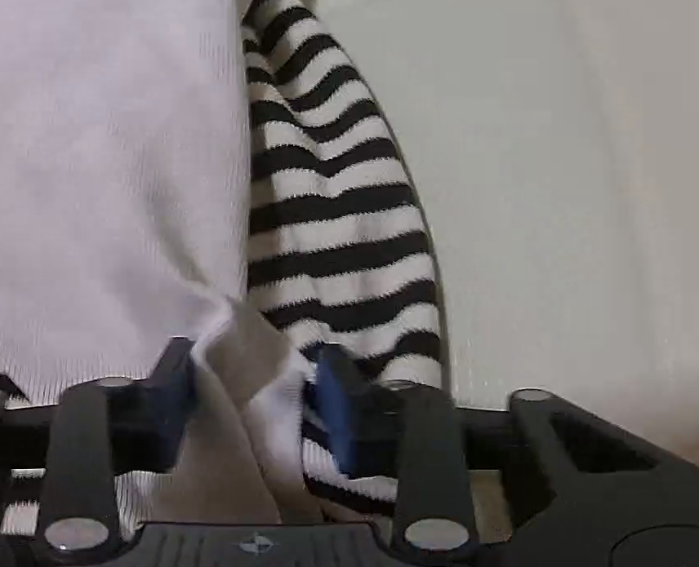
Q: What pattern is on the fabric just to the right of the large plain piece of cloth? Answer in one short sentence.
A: It has black and white stripes.
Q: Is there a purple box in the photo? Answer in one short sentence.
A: No, there is no purple box in the photo.
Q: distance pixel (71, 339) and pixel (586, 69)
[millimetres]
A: 170
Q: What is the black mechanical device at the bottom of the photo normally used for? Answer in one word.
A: Gripping
